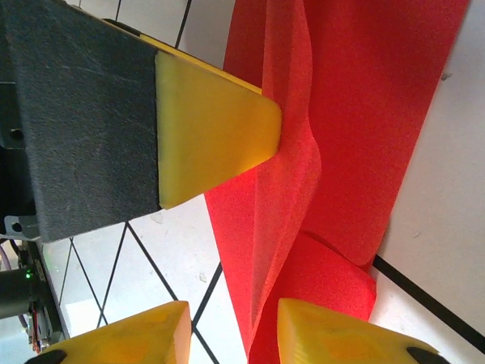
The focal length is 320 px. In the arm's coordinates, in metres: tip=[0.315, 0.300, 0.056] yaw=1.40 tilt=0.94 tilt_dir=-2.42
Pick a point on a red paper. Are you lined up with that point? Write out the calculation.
Red paper: at (350, 69)
Going straight down, the gripper lands at: (311, 293)
Gap right in the picture ≈ 0.021 m
Gap up in the picture ≈ 0.079 m
Picture right, in the arm's axes = (cos(yaw), sin(yaw)) = (cos(1.40), sin(1.40)) = (0.170, 0.985)
Picture up, in the arm's axes = (-sin(yaw), cos(yaw)) = (-0.985, 0.170)
Move = gap right * picture right + gap up * picture up = 0.021 * (0.170, 0.985) + 0.079 * (-0.985, 0.170) = (-0.074, 0.034) m
Goal = tip + move = (0.315, 0.300) + (-0.074, 0.034) = (0.241, 0.334) m
Distance to move = sqrt((-0.074)^2 + 0.034^2) = 0.081 m
Lined up (within 0.02 m)? 0.081 >= 0.02, so no
